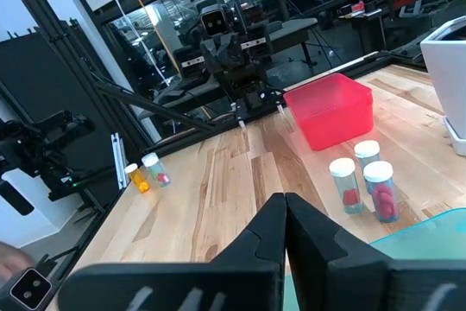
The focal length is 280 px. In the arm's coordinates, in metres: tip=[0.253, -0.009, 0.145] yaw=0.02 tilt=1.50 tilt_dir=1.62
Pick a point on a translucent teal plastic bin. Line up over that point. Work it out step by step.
Translucent teal plastic bin: at (463, 234)
Going straight down, the gripper lands: below the image
Offset right in the image ≈ 0.098 m
Offset up in the image ≈ 0.063 m
Image right, in the arm's axes = (cos(yaw), sin(yaw)) = (cos(0.02), sin(0.02)) = (1.000, 0.020)
Image up, in the arm's axes = (-sin(yaw), cos(yaw)) = (-0.020, 1.000)
Move = offset right * image right + offset up * image up = 0.098 * (1.000, 0.020) + 0.063 * (-0.020, 1.000) = (0.097, 0.065) m
New position = tip + move = (0.253, -0.009) + (0.097, 0.065) = (0.350, 0.056) m
Length of the move = sqrt(0.097^2 + 0.065^2) = 0.117 m
Lined up to begin with (within 0.02 m)? 0.117 >= 0.02, so no
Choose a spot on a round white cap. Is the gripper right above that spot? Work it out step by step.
Round white cap: at (343, 165)
Going straight down, the gripper lands: below the image
Offset right in the image ≈ 0.046 m
Offset up in the image ≈ 0.177 m
Image right, in the arm's axes = (cos(yaw), sin(yaw)) = (cos(0.02), sin(0.02)) = (1.000, 0.020)
Image up, in the arm's axes = (-sin(yaw), cos(yaw)) = (-0.020, 1.000)
Move = offset right * image right + offset up * image up = 0.046 * (1.000, 0.020) + 0.177 * (-0.020, 1.000) = (0.042, 0.178) m
New position = tip + move = (0.253, -0.009) + (0.042, 0.178) = (0.295, 0.169) m
Length of the move = sqrt(0.042^2 + 0.178^2) = 0.183 m
Lined up (within 0.02 m)? 0.183 >= 0.02, so no
